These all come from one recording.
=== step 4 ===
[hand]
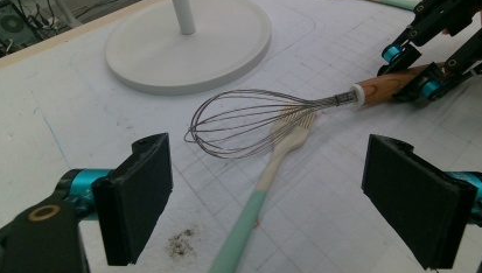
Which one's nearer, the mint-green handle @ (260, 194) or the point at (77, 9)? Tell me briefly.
The mint-green handle @ (260, 194) is closest.
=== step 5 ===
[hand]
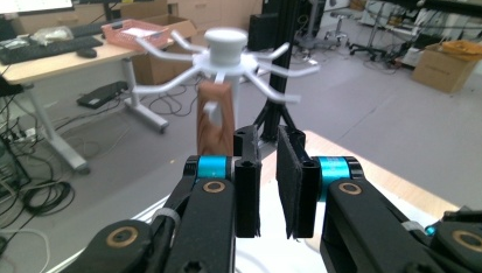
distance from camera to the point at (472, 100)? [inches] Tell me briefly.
About 98.1 inches.
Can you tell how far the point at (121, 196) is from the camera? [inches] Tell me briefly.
The point at (121, 196) sits about 53.5 inches away.
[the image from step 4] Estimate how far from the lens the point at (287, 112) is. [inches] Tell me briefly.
It's about 9.3 inches away.
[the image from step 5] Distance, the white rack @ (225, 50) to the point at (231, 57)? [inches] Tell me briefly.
0.2 inches or so.
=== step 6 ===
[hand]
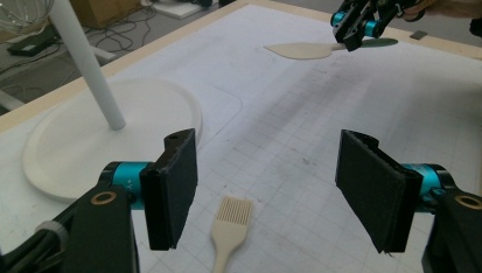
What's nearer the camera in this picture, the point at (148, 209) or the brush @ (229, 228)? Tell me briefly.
The point at (148, 209), I think.
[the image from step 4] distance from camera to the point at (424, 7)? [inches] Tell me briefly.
Roughly 8.8 inches from the viewpoint.
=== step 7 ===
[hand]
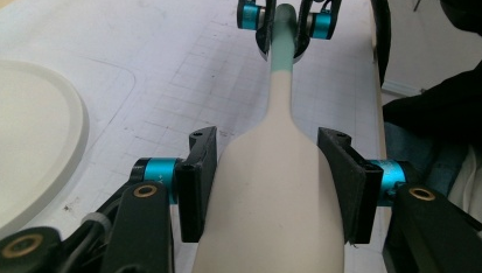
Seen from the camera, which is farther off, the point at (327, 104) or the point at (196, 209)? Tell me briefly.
The point at (327, 104) is the farther one.
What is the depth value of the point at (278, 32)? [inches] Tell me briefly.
Looks like 6.4 inches.
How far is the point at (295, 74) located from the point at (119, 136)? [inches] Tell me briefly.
Looks like 8.5 inches.
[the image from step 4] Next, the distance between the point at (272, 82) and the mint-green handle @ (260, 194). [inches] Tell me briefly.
Around 5.1 inches.
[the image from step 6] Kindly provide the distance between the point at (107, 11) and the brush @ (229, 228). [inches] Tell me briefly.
Close to 95.5 inches.
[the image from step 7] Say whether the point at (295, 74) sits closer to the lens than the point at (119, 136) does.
no
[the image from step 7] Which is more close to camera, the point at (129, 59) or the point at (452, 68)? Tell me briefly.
I'd say the point at (129, 59).
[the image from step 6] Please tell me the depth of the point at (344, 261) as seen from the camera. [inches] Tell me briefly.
The depth is 8.4 inches.
